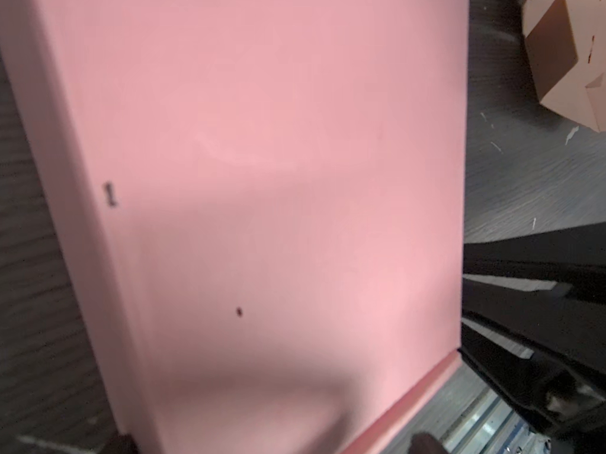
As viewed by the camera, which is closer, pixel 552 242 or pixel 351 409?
pixel 351 409

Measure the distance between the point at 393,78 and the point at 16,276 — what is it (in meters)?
0.10

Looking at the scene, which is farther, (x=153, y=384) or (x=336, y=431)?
(x=336, y=431)

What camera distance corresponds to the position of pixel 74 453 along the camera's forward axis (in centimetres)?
9.5

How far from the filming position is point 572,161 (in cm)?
36.1

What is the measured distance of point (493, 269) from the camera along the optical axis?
0.15m

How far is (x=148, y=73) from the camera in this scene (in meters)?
0.06

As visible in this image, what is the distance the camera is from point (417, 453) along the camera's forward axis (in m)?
0.09

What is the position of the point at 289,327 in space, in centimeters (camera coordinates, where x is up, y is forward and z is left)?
(-2.0, 8.4, 0.3)

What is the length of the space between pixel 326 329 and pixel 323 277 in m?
0.01

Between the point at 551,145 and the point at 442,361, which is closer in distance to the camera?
the point at 442,361

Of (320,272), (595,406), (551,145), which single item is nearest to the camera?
(320,272)

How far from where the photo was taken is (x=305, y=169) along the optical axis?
82mm

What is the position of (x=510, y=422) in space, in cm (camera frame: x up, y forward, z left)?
(-14.9, 33.8, -16.7)

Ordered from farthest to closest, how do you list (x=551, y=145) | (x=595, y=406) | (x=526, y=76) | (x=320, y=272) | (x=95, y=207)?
1. (x=551, y=145)
2. (x=526, y=76)
3. (x=595, y=406)
4. (x=320, y=272)
5. (x=95, y=207)

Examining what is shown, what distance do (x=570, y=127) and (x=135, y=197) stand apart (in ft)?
1.24

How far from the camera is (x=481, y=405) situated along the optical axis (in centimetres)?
29.0

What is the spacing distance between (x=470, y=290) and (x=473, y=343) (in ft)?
0.10

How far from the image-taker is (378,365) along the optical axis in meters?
0.11

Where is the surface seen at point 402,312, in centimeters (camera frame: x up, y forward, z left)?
(-2.2, 11.2, -2.7)

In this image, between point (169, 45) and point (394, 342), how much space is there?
0.289 ft

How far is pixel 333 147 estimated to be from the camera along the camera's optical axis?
8.7 cm
